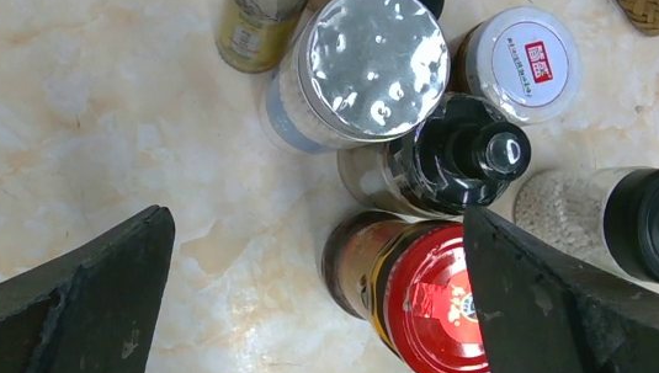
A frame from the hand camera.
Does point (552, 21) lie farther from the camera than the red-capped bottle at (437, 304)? Yes
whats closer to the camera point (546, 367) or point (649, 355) Point (649, 355)
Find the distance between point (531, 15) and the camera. 10.6 in
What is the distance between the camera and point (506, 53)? 10.5 in
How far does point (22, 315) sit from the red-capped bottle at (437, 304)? 6.5 in
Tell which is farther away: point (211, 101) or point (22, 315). Point (211, 101)
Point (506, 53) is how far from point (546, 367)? 7.9 in
